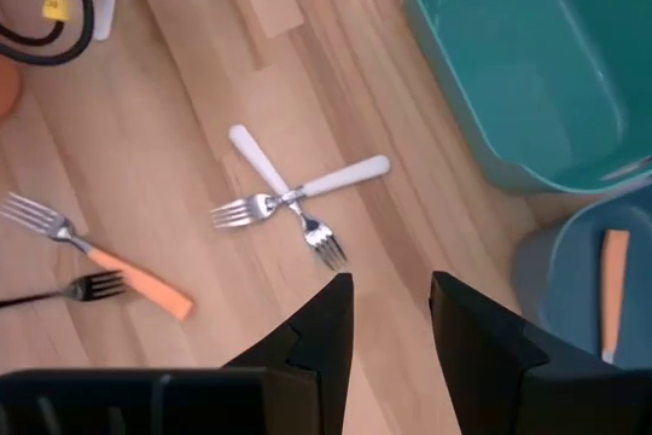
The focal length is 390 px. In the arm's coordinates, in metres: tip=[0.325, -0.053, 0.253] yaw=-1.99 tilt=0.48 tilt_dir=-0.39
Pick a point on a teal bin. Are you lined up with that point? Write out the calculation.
Teal bin: pixel (594, 86)
Where the gripper would land: (375, 273)
Error right in the picture ≈ 0.214 m
Error up in the picture ≈ 0.181 m
Picture right, in the arm's axes = (cos(yaw), sin(yaw)) = (cos(-1.99), sin(-1.99)) = (-0.407, -0.913)
Picture up, in the arm's axes = (-sin(yaw), cos(yaw)) = (0.913, -0.407)
Move = error right · picture right + error up · picture up = 0.214 · (-0.407, -0.913) + 0.181 · (0.913, -0.407) = (0.078, -0.269) m
Goal = tip + move = (0.325, -0.053) + (0.078, -0.269) = (0.403, -0.322) m
Length of the move = √(0.078² + (-0.269)²) = 0.280 m
Lined up (within 0.02 m)? 0.280 ≥ 0.02, so no
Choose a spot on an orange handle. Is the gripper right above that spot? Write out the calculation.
Orange handle: pixel (170, 300)
Where the gripper would land: (375, 273)
Error right in the picture ≈ -0.188 m
Error up in the picture ≈ -0.023 m
Picture right, in the arm's axes = (cos(yaw), sin(yaw)) = (cos(-1.99), sin(-1.99)) = (-0.407, -0.913)
Picture up, in the arm's axes = (-sin(yaw), cos(yaw)) = (0.913, -0.407)
Move = error right · picture right + error up · picture up = -0.188 · (-0.407, -0.913) + (-0.023) · (0.913, -0.407) = (0.056, 0.181) m
Goal = tip + move = (0.325, -0.053) + (0.056, 0.181) = (0.381, 0.128) m
Length of the move = √(0.056² + 0.181²) = 0.189 m
Lined up (within 0.02 m)? 0.189 ≥ 0.02, so no
